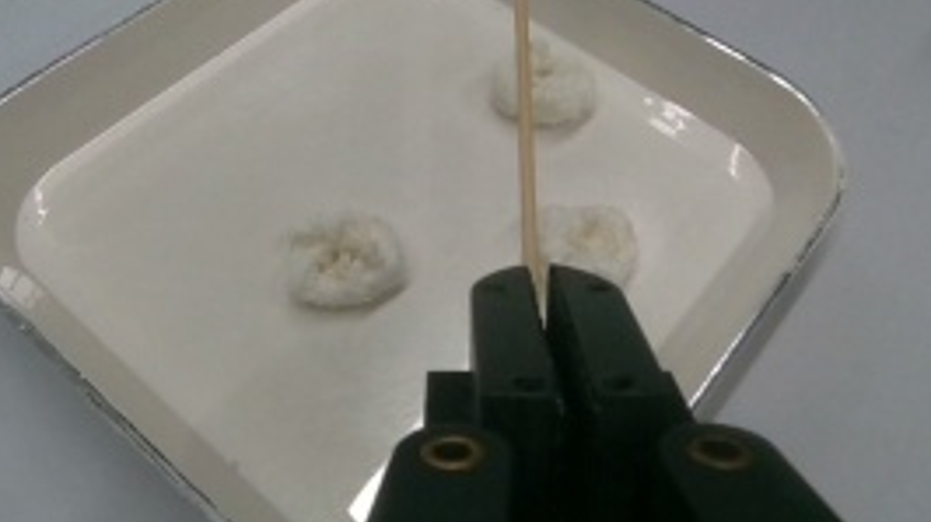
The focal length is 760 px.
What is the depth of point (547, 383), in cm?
7.6
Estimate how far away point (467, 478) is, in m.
0.063
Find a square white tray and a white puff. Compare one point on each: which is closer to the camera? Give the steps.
Square white tray: pixel (274, 103), depth: about 18.6 cm
White puff: pixel (348, 271), depth: about 15.2 cm
Compare the depths: 15.2 < 18.6
Closer to the camera: white puff
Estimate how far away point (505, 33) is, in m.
0.202
